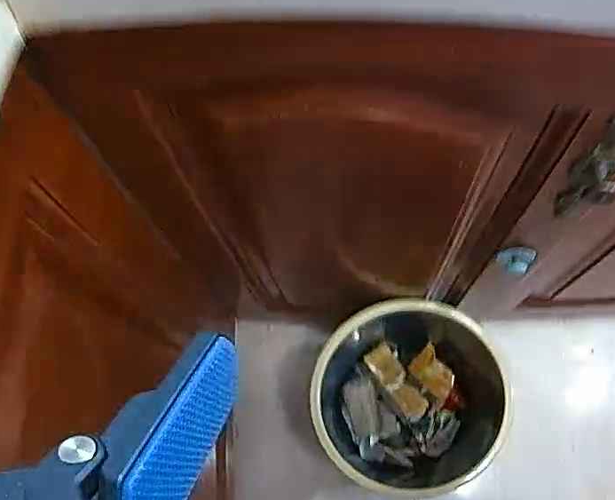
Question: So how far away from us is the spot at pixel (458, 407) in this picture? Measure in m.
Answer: 0.766

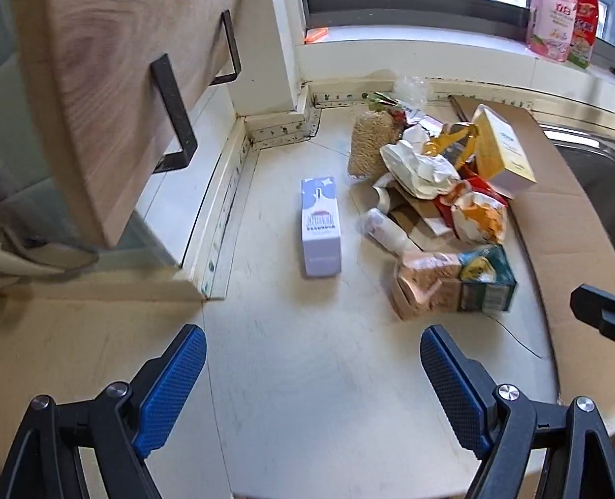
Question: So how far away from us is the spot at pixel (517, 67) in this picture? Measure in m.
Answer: 0.383

